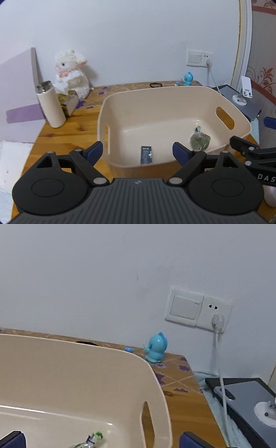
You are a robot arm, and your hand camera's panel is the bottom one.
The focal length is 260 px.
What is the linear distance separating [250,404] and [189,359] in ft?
0.710

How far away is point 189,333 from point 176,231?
27.3 centimetres

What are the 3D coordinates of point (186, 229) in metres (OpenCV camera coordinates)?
(0.125, -0.269, 0.610)

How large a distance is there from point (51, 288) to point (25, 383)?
34.7 centimetres

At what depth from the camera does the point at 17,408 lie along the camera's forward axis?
0.355 metres

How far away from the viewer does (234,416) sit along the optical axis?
573 mm

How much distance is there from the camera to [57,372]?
35.1 cm

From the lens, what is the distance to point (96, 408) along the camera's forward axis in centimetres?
36.7

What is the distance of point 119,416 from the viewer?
1.194 feet

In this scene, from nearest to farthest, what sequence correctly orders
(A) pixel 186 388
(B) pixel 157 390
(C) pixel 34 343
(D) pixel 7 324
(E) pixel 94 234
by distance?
1. (B) pixel 157 390
2. (C) pixel 34 343
3. (A) pixel 186 388
4. (E) pixel 94 234
5. (D) pixel 7 324

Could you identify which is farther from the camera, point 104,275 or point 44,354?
point 104,275

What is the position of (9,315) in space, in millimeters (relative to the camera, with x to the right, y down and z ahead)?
(-343, -63, 647)

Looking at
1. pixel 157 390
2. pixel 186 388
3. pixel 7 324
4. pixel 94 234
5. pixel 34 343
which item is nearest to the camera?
pixel 157 390

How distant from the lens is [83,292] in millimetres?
645

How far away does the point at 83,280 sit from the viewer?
2.083ft

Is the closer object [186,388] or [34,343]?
[34,343]

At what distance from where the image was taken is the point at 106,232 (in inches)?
23.57

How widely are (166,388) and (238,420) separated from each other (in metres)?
0.201

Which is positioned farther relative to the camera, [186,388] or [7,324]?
[7,324]

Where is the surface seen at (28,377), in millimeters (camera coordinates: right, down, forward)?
(-155, 58, 348)

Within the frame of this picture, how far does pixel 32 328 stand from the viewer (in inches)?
26.21

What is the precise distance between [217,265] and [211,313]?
130mm

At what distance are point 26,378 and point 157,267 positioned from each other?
42.7 centimetres
